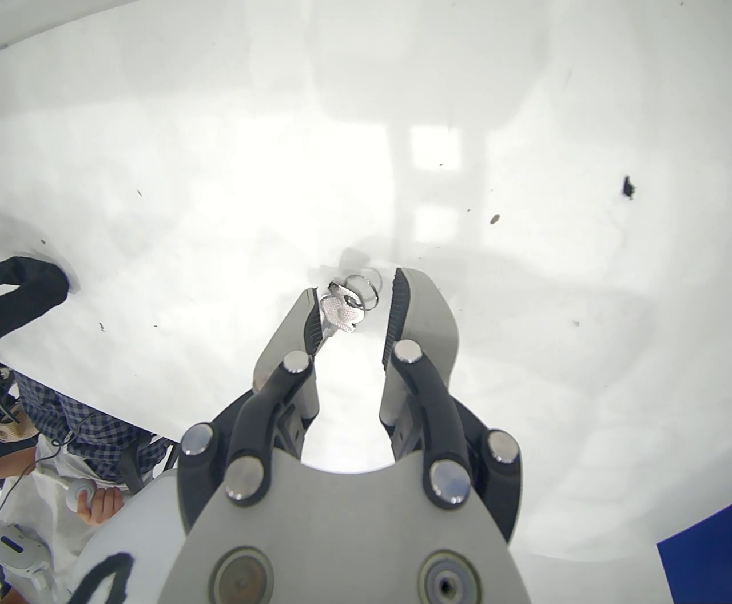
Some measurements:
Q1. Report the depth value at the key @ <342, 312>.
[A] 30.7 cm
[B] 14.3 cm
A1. B

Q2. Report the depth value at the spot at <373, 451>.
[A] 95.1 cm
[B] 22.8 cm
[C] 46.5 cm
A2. B

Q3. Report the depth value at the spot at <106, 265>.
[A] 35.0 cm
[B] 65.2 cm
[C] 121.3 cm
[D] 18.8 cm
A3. D

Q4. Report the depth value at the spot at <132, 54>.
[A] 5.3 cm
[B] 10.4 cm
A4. B

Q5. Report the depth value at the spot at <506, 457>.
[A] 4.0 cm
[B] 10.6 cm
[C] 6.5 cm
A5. C

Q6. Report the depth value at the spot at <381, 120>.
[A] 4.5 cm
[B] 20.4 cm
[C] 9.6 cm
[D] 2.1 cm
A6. C

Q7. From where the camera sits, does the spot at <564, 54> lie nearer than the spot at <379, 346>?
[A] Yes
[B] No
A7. A

